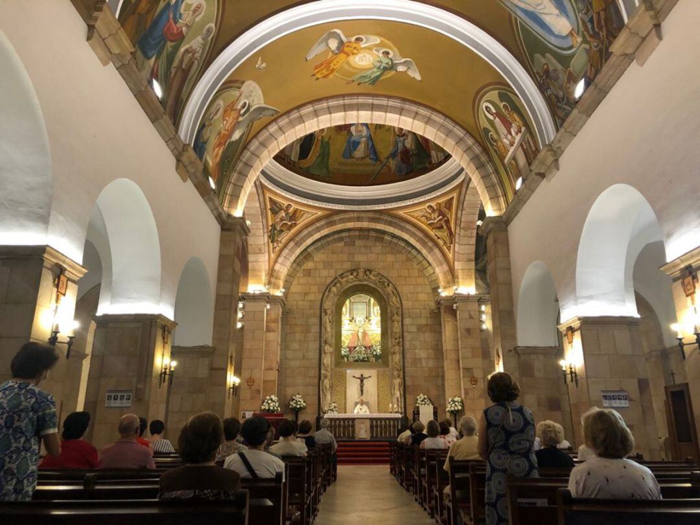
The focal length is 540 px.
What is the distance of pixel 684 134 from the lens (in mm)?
5539

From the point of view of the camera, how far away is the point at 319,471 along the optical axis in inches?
322

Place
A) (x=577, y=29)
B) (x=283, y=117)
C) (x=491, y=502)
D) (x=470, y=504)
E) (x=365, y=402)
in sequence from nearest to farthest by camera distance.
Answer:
(x=491, y=502) → (x=470, y=504) → (x=577, y=29) → (x=283, y=117) → (x=365, y=402)

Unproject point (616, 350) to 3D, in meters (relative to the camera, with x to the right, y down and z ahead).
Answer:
(4.08, 1.36, 8.25)

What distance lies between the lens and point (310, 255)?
20203mm

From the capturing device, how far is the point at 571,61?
317 inches

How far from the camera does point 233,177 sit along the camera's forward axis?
1197 cm

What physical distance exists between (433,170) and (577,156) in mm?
9624

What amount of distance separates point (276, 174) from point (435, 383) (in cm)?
925

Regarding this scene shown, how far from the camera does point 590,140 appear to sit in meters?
7.84

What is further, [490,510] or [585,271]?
[585,271]

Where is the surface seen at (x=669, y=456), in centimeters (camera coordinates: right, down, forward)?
(626, 380, 1053)

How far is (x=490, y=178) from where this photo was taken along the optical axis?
12.1 m

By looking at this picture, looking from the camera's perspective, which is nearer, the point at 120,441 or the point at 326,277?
the point at 120,441

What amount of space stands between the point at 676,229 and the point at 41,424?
19.9 feet

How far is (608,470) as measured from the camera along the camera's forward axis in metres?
2.75

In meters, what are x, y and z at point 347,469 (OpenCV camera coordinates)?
(-0.07, 5.20, 13.52)

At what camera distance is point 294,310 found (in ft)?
66.2

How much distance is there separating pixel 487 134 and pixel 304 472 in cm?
871

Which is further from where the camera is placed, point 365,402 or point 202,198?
point 365,402

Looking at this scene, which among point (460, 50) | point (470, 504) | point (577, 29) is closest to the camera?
point (470, 504)

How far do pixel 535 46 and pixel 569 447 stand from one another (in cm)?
619

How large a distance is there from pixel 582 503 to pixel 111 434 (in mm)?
7034
